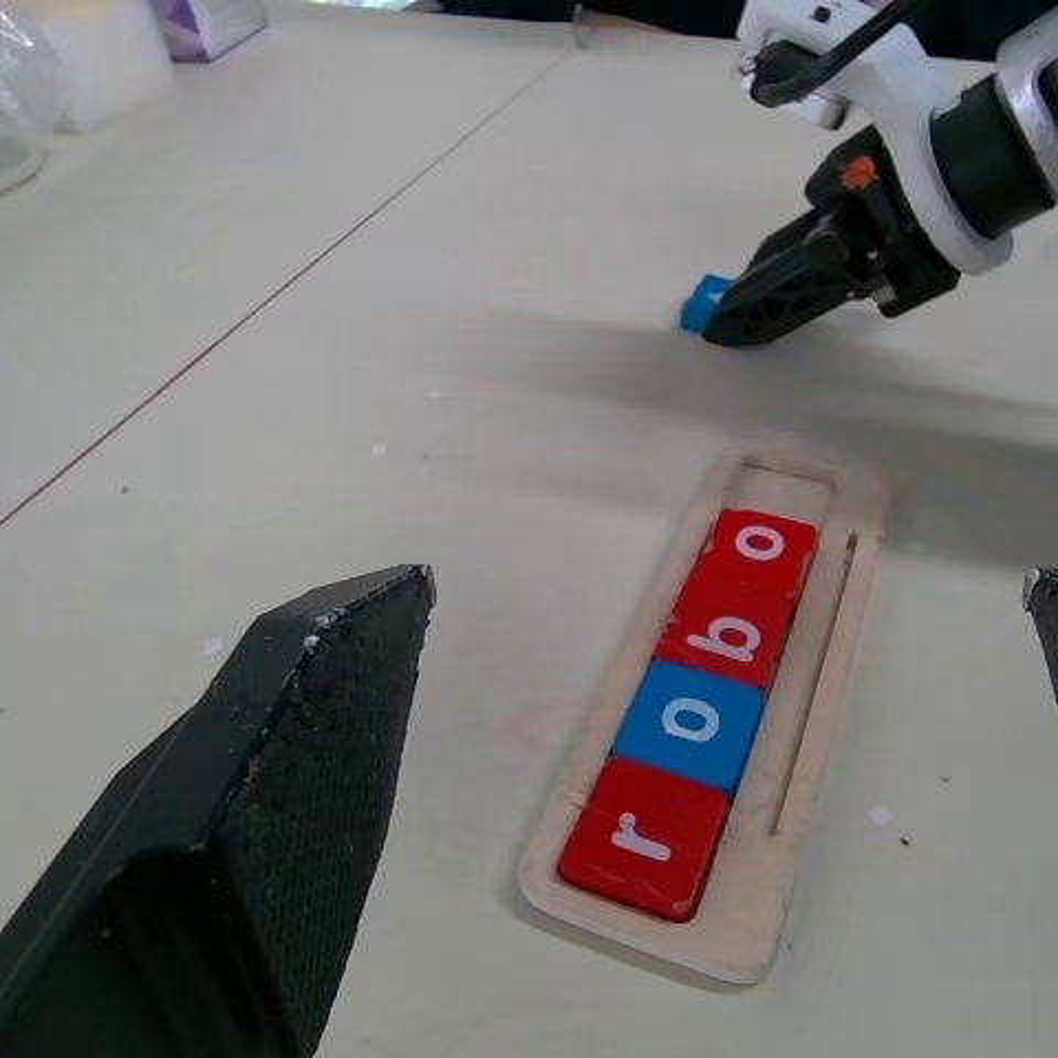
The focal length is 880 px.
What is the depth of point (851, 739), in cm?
22.0
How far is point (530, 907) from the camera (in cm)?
18.3
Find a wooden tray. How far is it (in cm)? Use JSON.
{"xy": [818, 730], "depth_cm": 21.9}
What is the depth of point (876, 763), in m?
0.215
